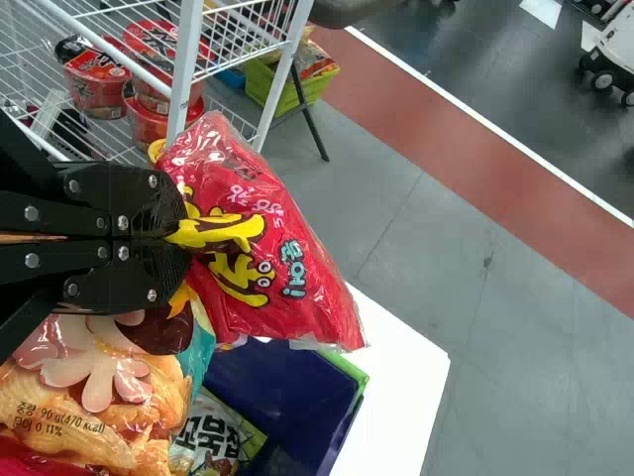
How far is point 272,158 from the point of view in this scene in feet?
5.615

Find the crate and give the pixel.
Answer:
[267, 386]

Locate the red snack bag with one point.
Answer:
(264, 238)
